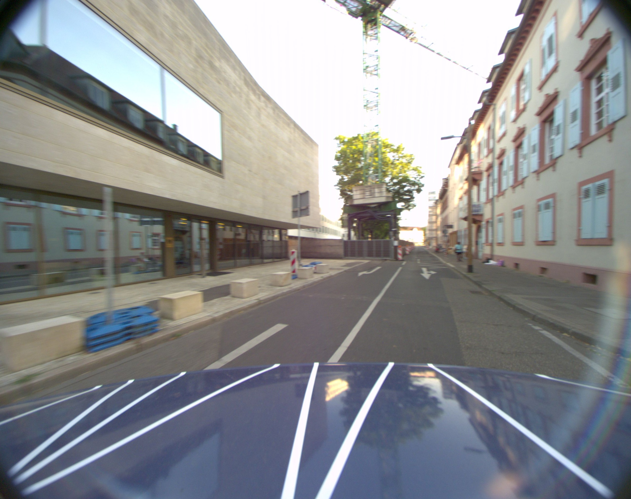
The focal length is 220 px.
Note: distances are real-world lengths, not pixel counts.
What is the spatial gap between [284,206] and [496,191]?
14.0m

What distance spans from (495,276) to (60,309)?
1574 centimetres

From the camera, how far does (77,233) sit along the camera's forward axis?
17913 mm

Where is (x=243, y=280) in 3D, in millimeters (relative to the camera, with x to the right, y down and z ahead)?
(-3380, 1303, 10194)

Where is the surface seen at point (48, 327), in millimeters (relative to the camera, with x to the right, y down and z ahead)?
(-5427, 1528, 4478)

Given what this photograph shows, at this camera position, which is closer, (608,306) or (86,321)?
(86,321)

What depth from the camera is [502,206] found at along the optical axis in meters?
13.6

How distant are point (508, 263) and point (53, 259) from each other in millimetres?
30956

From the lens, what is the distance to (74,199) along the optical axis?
6574 mm

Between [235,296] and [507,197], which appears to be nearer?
[235,296]

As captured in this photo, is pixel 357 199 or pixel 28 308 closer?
pixel 28 308

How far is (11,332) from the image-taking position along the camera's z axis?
4205mm

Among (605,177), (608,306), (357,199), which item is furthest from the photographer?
(357,199)

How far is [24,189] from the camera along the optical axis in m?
5.24

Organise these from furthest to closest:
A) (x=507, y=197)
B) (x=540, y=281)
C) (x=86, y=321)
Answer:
1. (x=507, y=197)
2. (x=540, y=281)
3. (x=86, y=321)

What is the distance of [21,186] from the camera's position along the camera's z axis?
504cm

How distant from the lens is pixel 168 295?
7161 mm

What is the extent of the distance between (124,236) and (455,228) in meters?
39.3

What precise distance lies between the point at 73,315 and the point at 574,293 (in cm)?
1338

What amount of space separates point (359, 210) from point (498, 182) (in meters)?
15.2

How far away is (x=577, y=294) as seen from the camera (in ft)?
21.3

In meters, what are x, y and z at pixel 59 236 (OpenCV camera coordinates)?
(-19.78, -1.21, 17.03)

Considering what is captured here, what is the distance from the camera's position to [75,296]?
6.64 m
